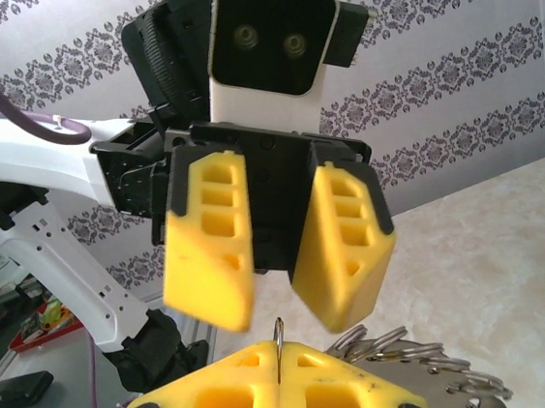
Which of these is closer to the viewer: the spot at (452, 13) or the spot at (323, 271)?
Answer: the spot at (323, 271)
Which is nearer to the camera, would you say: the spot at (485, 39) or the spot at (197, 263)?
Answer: the spot at (197, 263)
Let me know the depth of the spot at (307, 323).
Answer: about 578 mm
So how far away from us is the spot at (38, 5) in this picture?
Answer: about 618 mm
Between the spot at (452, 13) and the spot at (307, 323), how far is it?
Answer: about 564 mm
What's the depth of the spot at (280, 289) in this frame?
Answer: about 680 mm
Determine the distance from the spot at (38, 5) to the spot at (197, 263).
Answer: about 703 mm
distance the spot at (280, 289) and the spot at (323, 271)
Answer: about 570 mm
